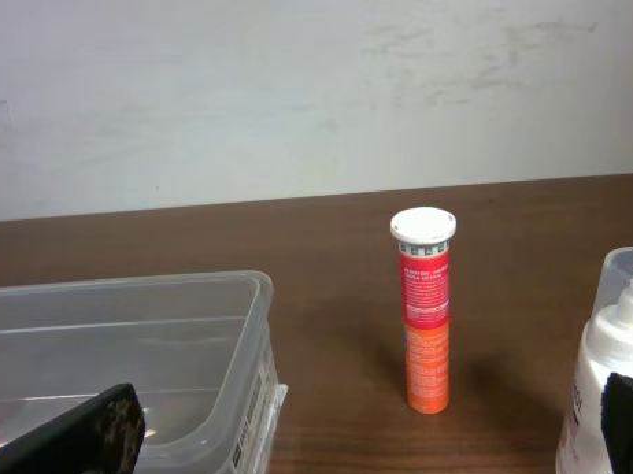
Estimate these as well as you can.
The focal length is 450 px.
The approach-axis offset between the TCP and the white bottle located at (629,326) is 0.076 m.
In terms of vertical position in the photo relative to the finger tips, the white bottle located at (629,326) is further up.
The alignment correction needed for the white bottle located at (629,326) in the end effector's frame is 0.110 m to the right and 0.032 m down.
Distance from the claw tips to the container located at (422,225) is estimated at 0.146 m.
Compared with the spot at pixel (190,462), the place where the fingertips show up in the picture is higher.
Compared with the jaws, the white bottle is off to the right.
